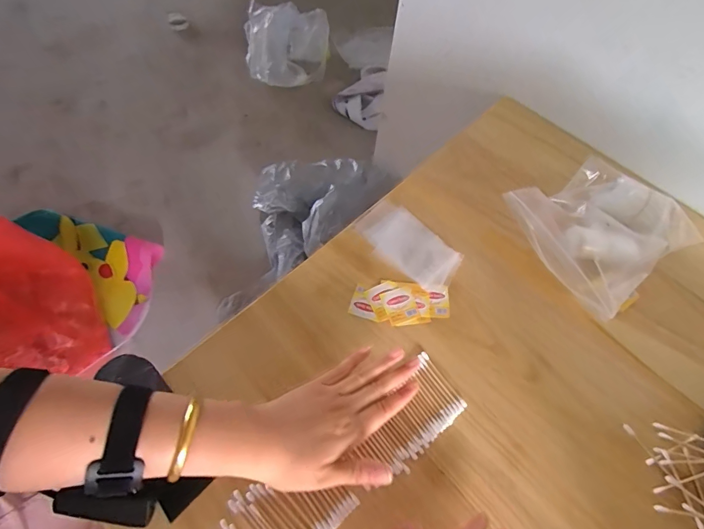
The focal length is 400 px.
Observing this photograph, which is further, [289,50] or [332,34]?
[332,34]

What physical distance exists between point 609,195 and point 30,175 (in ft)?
4.86

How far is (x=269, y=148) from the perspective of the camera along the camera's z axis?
129.3 centimetres

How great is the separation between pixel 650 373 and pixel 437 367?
0.791 feet

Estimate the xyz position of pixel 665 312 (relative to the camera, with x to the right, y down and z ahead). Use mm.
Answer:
(391, 59, 486)

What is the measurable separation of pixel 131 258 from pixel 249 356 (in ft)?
2.54

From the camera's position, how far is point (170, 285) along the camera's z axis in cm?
102.9

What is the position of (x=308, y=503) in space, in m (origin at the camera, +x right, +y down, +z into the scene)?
(-0.040, 0.223, 0.376)

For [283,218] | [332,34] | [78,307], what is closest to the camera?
[78,307]

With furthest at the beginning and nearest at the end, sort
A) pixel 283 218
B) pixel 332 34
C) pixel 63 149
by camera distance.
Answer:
pixel 332 34
pixel 63 149
pixel 283 218

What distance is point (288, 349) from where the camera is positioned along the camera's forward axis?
44.7 cm

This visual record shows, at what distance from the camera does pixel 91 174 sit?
121.4 centimetres

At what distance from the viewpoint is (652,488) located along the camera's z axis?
392 mm

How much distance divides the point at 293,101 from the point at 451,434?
124.7cm

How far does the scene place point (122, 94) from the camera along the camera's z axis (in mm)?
1482

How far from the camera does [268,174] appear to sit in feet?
3.32

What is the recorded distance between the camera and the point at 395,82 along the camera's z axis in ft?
2.80

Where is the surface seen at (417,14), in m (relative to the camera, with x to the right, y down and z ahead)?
(0.125, -0.473, 0.738)

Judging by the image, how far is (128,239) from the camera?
105.3 centimetres

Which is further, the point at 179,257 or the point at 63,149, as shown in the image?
the point at 63,149

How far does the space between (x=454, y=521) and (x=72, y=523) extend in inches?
14.37

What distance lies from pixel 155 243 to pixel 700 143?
1143mm
